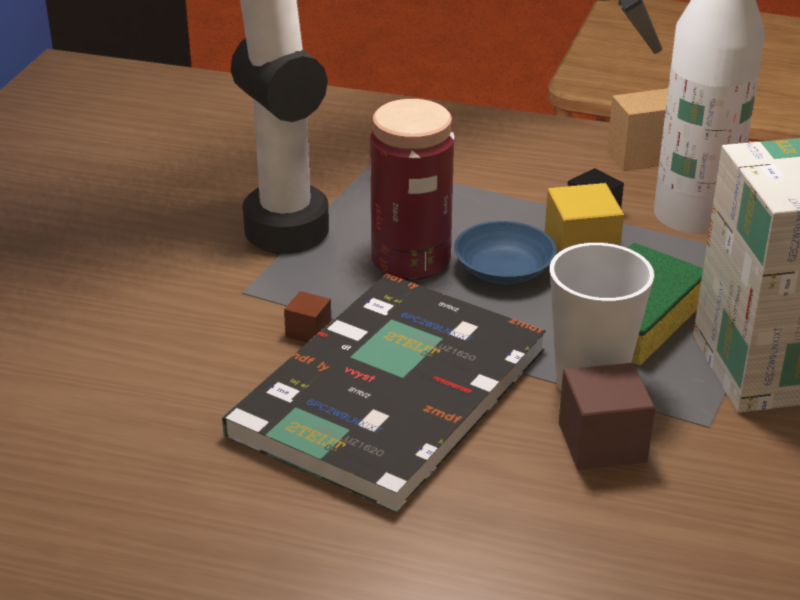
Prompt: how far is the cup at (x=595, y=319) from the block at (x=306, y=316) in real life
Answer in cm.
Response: 24 centimeters

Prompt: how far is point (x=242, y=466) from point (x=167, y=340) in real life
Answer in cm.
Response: 17 centimeters

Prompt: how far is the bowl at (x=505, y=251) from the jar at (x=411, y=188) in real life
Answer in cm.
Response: 13 centimeters

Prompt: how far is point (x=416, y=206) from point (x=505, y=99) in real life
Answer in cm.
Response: 201 centimeters

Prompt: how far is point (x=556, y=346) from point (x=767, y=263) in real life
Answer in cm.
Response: 17 centimeters

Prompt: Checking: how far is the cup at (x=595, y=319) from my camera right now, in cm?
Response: 104 centimeters

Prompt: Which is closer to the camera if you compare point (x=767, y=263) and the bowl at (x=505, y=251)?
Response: Point (x=767, y=263)

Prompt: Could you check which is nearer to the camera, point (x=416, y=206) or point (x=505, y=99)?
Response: Point (x=416, y=206)

